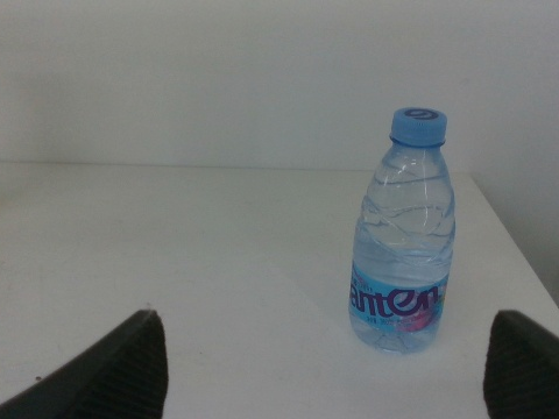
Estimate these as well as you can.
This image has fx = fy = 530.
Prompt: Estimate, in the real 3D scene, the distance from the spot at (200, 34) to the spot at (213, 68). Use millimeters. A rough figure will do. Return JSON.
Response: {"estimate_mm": 39}

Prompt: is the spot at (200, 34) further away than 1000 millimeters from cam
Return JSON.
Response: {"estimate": false}

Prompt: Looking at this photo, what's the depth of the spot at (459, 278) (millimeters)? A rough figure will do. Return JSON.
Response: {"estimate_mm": 461}

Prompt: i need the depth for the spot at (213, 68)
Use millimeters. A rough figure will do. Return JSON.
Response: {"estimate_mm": 608}

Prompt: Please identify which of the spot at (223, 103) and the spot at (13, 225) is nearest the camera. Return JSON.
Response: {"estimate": "spot at (13, 225)"}

